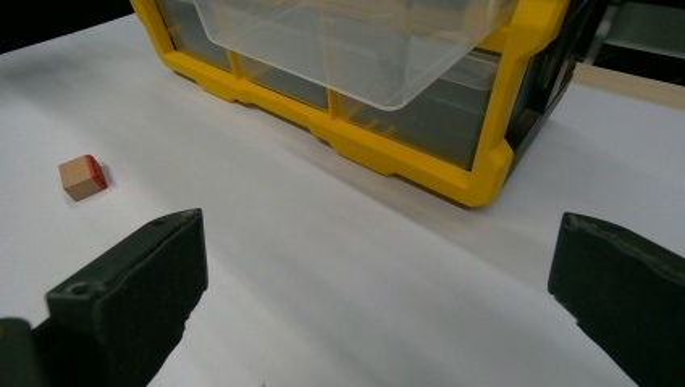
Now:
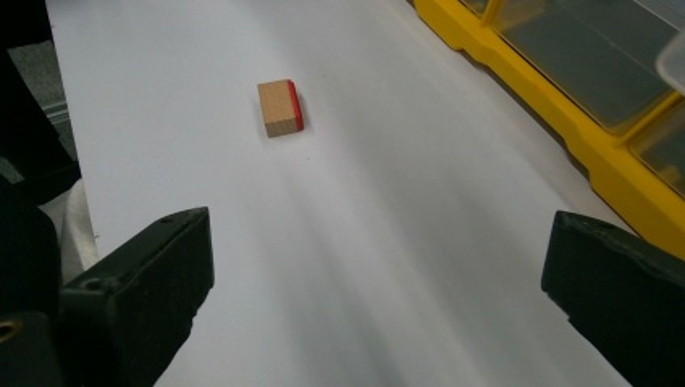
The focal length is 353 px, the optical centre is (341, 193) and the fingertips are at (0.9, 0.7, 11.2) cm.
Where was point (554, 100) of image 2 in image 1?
[290, 105]
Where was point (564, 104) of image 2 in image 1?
[296, 105]
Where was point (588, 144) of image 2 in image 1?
[317, 123]
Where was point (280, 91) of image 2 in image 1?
[79, 164]
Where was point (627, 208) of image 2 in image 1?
[360, 156]
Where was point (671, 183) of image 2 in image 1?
[371, 128]
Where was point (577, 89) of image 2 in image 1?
[299, 93]
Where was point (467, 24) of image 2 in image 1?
[227, 80]
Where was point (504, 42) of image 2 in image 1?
[255, 84]
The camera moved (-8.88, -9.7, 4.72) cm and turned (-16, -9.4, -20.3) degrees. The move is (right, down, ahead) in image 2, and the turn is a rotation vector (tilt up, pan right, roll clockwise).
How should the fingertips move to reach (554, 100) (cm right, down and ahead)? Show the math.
Same point in image 1: (290, 105)
Lens distortion: small
Corrected for the turn = (290, 105) rotated by (16, 9.4, 20.3) degrees = (401, -12)
Parallax in x = 401 - 554 = -153 px
Pixels from centre = 401 - 341 = 60 px
Depth = (focal length * move right - pixels from centre * move ahead) / parallax = (353 * (-8.88) - 60 * 4.72) / (-153) = (-3134.64 - 283.2) / (-153) = -3417.84 / (-153) = 22.3 cm
Right of the camera = (x - centre x) * depth / focal length = (554 - 341) * 22.3 / 353 = 13.5 cm
Down from the camera = (y - centre y) * depth / focal length = (100 - 193) * 22.3 / 353 = -5.9 cm
Offset = (right, down, depth) - fingertips = (13.5, -5.9, 22.3) - (0.9, 0.7, 11.2) = (12.6, -6.6, 11.1) cm
Would closing now pinch that exact spot? no
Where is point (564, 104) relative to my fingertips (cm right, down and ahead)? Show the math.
Same point in image 1: (296, 105)
Lens distortion: small
Corrected for the turn = (296, 105) rotated by (16, 9.4, 20.3) degrees = (408, -10)
Parallax in x = 408 - 564 = -156 px
Pixels from centre = 408 - 341 = 67 px
Depth = (focal length * move right - pixels from centre * move ahead) / parallax = (353 * (-8.88) - 67 * 4.72) / (-156) = (-3134.64 - 316.24) / (-156) = -3450.88 / (-156) = 22.1 cm
Right of the camera: about 14.1 cm
Down from the camera: about -5.7 cm
Offset = (right, down, depth) - fingertips = (14.1, -5.7, 22.1) - (0.9, 0.7, 11.2) = (13.2, -6.4, 10.9) cm
Would closing now pinch that exact spot? no
